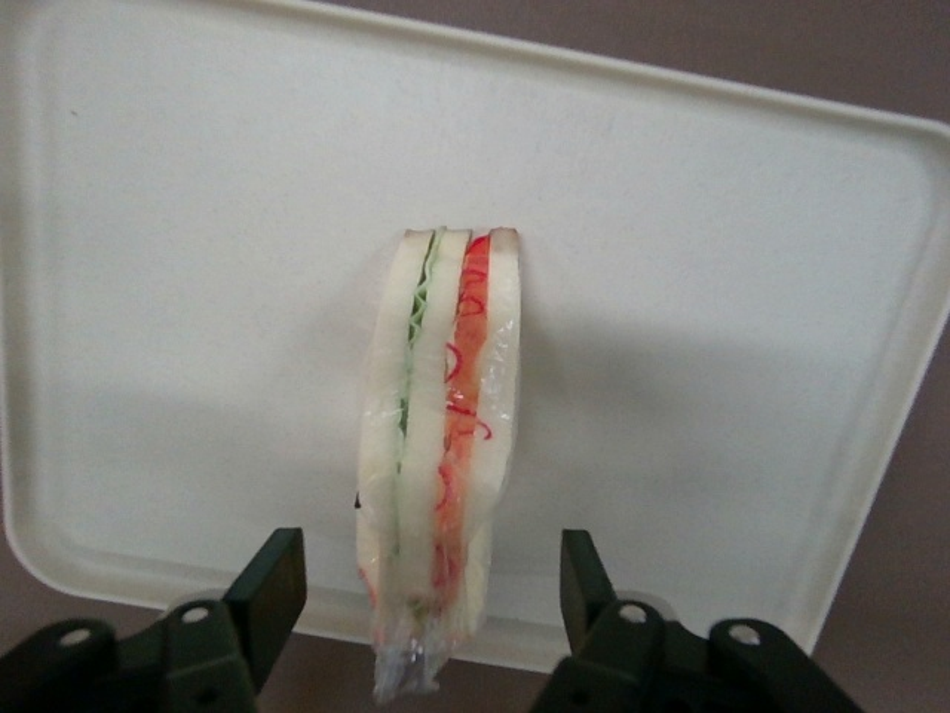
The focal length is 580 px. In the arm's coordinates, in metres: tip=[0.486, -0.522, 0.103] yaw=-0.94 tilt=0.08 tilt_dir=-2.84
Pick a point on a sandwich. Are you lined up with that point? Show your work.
Sandwich: pixel (440, 446)
Where the gripper would land: (436, 546)
Offset right in the picture ≈ 0.000 m
Offset up in the picture ≈ 0.024 m
Picture right, in the arm's axes = (cos(yaw), sin(yaw)) = (cos(-0.94), sin(-0.94)) = (0.590, -0.808)
Picture up, in the arm's axes = (-sin(yaw), cos(yaw)) = (0.808, 0.590)
Move = offset right * picture right + offset up * picture up = 0.000 * (0.590, -0.808) + 0.024 * (0.808, 0.590) = (0.019, 0.014) m
New position = tip + move = (0.486, -0.522) + (0.019, 0.014) = (0.505, -0.508) m
Distance to move = sqrt(0.019^2 + 0.014^2) = 0.024 m
Lined up (within 0.02 m)? 0.024 >= 0.02, so no
